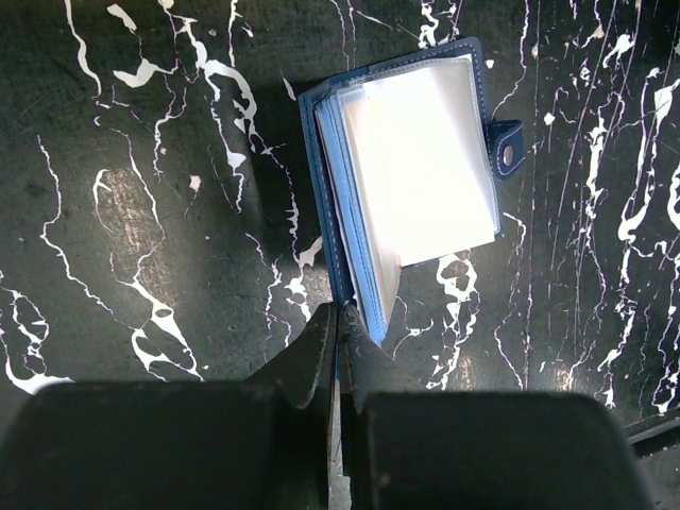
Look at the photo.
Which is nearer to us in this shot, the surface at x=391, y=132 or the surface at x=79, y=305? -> surface at x=391, y=132
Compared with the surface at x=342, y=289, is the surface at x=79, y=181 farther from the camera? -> Yep
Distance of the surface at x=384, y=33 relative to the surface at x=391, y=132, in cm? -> 6
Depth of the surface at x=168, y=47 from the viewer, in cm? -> 17
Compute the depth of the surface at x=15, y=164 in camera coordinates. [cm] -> 17
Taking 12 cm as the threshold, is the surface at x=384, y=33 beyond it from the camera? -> Yep
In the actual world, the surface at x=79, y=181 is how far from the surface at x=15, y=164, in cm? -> 2
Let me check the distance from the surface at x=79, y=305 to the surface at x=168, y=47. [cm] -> 12
